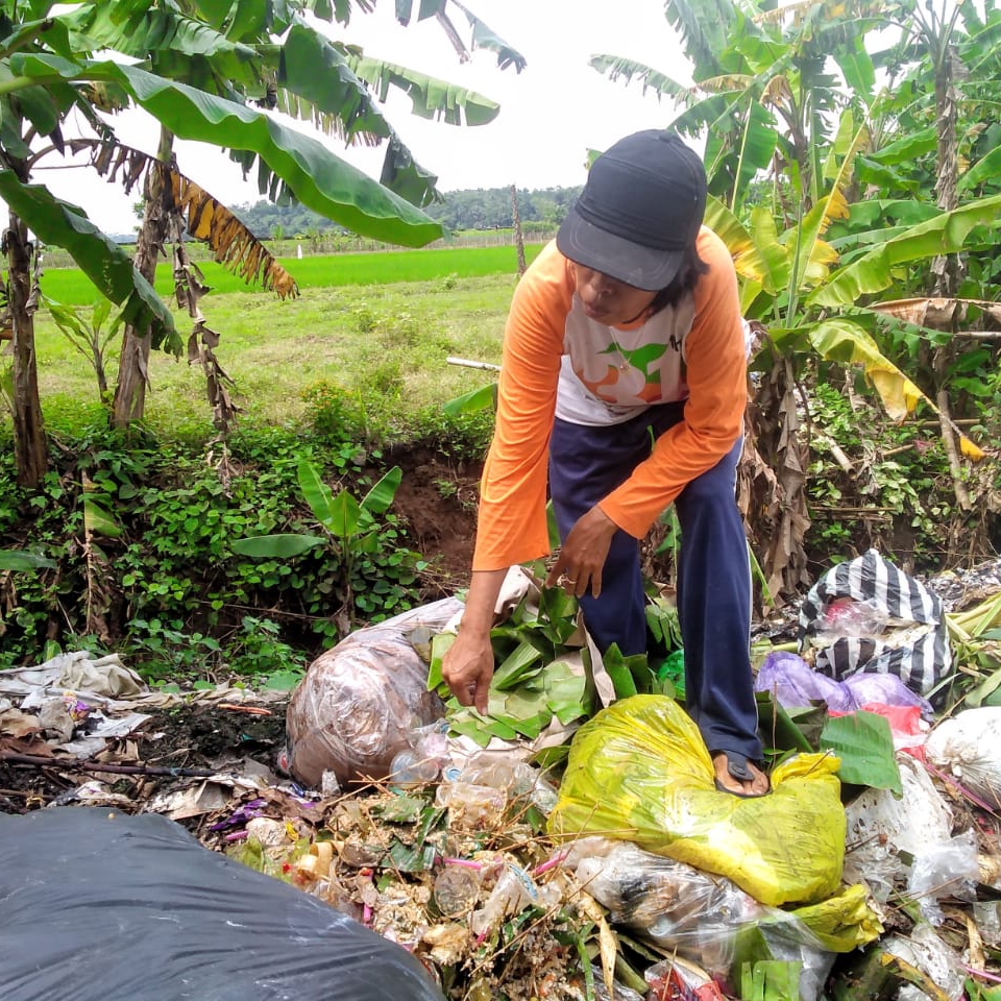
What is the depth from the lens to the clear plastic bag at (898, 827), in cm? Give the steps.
Edge pixels: (934, 785), (844, 877)
Physical size across the line of sight ≈ 29.4 cm
Size in the image = √((934 - 844)² + (877 - 785)²) = 129 px
Focal length ≈ 910 px
Distance = focal length · physical size / size in the image = 910 · 29.4 / 129 = 207.4 cm
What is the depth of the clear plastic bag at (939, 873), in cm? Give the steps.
Edge pixels: (938, 842), (938, 925)
Physical size across the line of sight ≈ 18.5 cm
Size in the image = 925 - 842 = 83 px
Distance = focal length · physical size / size in the image = 910 · 18.5 / 83 = 202.8 cm
